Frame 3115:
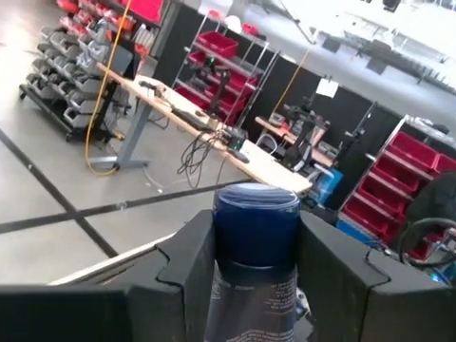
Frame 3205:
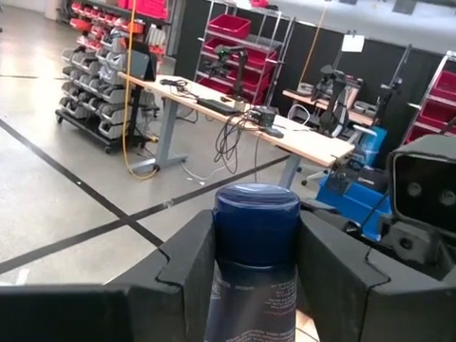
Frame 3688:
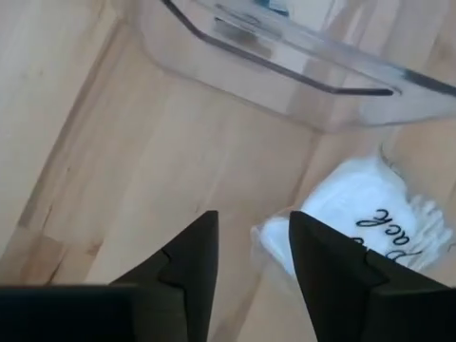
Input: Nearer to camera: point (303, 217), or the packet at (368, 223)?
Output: Depth-wise, of point (303, 217) and the packet at (368, 223), the nearer is point (303, 217).
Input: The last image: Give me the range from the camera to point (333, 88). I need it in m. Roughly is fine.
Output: The camera's distance to point (333, 88) comes out to 0.2 m.
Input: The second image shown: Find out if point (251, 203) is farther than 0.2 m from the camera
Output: no
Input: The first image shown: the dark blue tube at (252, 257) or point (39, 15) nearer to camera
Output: Comparing the dark blue tube at (252, 257) with point (39, 15), the nearer to the camera is the dark blue tube at (252, 257).
